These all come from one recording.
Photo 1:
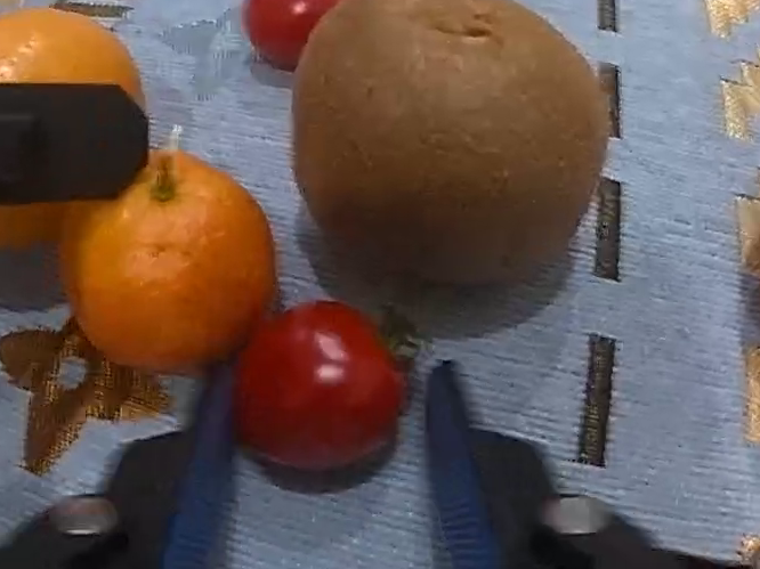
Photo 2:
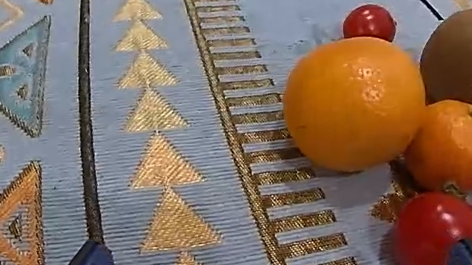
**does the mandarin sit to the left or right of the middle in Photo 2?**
Right.

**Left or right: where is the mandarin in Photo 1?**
Left.

